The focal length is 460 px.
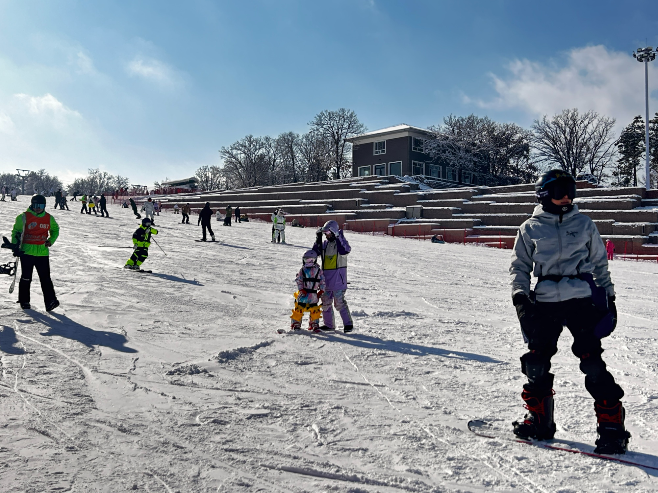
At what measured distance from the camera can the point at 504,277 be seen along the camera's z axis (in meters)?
13.3

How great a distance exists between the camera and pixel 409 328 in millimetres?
6625

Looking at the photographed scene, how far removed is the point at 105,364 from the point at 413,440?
10.3ft

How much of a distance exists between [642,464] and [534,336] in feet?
3.01

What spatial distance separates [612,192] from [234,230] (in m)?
23.2

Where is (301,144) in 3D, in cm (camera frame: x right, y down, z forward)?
(-417, -1566, 7125)

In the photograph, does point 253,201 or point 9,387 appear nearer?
point 9,387

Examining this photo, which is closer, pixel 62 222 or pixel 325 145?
pixel 62 222

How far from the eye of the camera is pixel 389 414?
352 centimetres

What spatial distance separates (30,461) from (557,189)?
3.58 m

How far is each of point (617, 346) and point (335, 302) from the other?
3.53 meters

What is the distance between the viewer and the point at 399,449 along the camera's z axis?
2951 millimetres

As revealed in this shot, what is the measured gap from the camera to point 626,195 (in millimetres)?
27797

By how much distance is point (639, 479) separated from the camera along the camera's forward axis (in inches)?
101

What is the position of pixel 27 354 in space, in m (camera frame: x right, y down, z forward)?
(-3.06, 1.10, 4.70)

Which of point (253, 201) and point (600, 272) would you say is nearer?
point (600, 272)

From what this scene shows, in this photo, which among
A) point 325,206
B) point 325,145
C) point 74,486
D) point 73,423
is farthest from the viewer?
point 325,145

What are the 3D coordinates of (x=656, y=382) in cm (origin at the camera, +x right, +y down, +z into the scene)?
(303, 126, 429)

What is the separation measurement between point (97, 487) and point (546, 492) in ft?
7.86

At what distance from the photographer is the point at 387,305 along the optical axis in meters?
8.47

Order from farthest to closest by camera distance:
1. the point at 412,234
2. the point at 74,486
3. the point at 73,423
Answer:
1. the point at 412,234
2. the point at 73,423
3. the point at 74,486

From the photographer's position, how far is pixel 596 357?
286 centimetres

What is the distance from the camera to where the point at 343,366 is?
4.76 m
